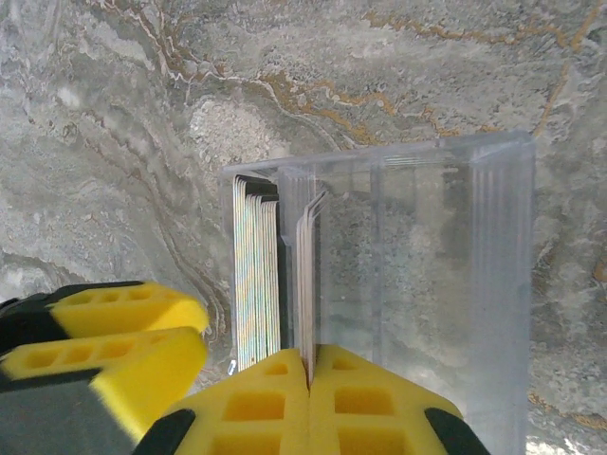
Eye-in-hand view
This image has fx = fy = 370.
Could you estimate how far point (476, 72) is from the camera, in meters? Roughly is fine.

Looks like 0.13 meters.

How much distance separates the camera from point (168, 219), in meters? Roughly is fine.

0.22 meters, roughly.

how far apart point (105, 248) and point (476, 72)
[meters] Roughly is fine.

0.25 meters or so.

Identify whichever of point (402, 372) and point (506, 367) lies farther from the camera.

Point (402, 372) lies farther out.

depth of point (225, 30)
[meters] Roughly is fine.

The depth is 0.19 meters.

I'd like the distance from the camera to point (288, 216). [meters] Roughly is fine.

0.16 meters.

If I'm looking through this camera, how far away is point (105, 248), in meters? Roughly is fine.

Close to 0.26 meters.

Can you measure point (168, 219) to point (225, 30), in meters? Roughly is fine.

Best guess: 0.11 meters.

